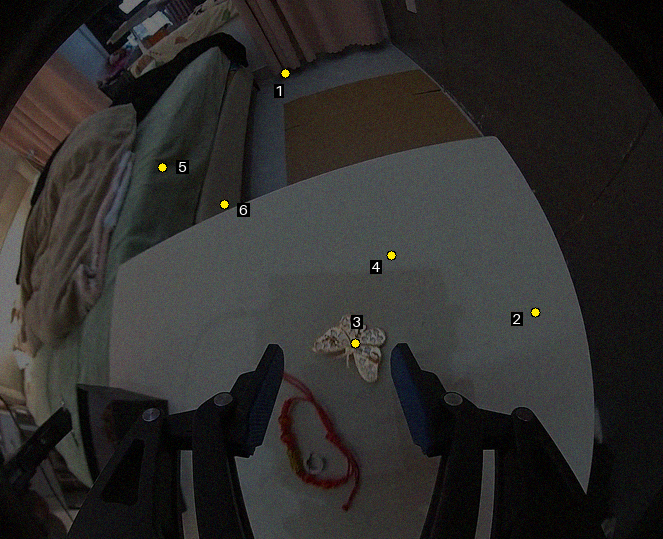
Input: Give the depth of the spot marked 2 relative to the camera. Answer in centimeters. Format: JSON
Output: {"result_cm": 11.2}
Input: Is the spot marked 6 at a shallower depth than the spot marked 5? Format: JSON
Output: {"result": false}
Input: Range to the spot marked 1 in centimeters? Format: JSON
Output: {"result_cm": 109.3}
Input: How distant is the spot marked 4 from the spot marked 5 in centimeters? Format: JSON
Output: {"result_cm": 48.7}
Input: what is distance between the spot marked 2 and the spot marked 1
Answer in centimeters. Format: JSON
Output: {"result_cm": 164.5}
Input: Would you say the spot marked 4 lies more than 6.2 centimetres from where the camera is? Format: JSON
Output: {"result": true}
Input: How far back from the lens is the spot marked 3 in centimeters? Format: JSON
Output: {"result_cm": 13.9}
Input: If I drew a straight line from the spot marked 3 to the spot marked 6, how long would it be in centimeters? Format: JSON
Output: {"result_cm": 58.8}
